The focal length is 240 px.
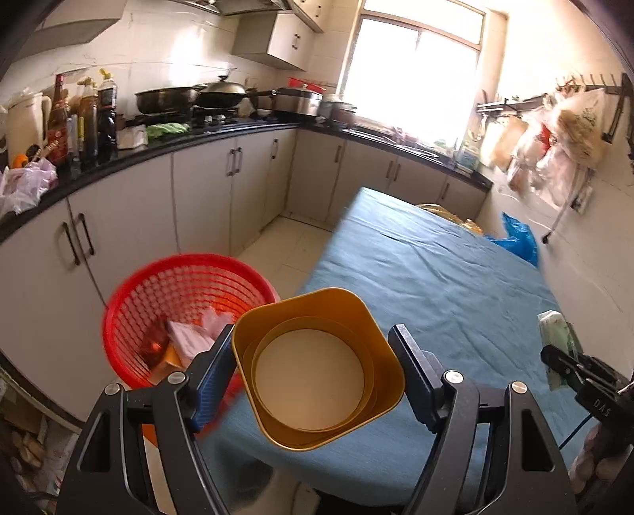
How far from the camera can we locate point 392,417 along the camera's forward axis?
0.618 ft

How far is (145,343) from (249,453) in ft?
0.664

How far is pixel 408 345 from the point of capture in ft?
0.313

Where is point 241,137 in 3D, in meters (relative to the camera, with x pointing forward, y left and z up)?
(0.992, 0.346, 0.588)

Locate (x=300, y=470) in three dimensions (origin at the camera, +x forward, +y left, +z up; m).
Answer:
(0.142, 0.012, -0.166)

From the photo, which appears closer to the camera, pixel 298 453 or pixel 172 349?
pixel 298 453

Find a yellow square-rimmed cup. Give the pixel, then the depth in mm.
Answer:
(317, 369), 114 mm

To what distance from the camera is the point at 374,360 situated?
11.2 centimetres

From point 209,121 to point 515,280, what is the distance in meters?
1.284

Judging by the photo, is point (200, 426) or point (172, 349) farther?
point (172, 349)

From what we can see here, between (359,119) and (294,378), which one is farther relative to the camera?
(359,119)

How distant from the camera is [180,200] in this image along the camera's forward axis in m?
0.783

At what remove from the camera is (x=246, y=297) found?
1.027 ft

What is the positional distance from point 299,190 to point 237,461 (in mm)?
1831

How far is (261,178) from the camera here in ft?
4.464

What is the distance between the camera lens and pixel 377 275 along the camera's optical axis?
363mm

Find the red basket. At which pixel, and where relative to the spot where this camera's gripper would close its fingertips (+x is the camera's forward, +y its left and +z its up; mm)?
(186, 285), offset (187, 187, 2)

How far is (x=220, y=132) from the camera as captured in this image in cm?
82.0

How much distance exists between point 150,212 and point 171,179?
0.135 metres
